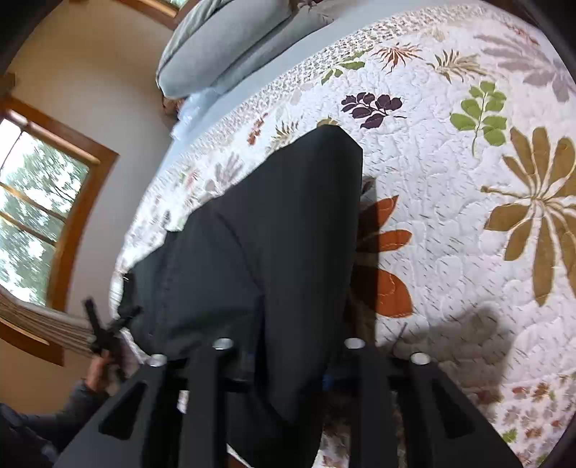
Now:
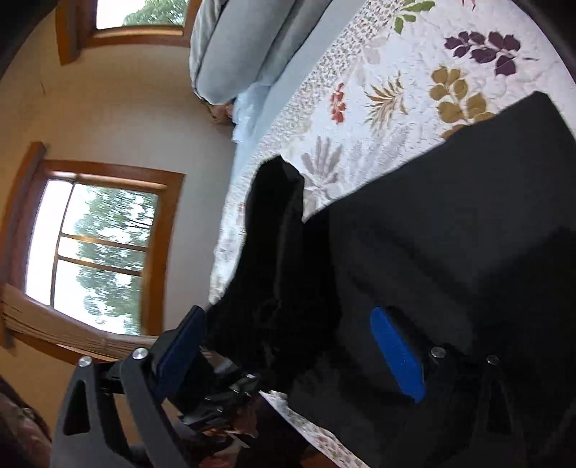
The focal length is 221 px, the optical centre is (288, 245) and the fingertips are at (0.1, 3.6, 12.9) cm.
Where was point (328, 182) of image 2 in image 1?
[224, 189]
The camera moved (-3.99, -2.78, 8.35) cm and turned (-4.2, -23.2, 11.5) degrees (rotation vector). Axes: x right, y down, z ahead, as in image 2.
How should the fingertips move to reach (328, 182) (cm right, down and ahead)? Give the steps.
Same point in image 1: (224, 189)
Lens distortion: too large to triangulate
Depth ≈ 33.5 cm
Right of the camera ≈ 6.3 cm
Down from the camera ≈ -9.9 cm
Offset = (right, down, depth) - fingertips = (6.3, -9.9, 33.5) - (0.1, 3.6, 12.9) = (6.2, -13.5, 20.6) cm
Between the fingers? no
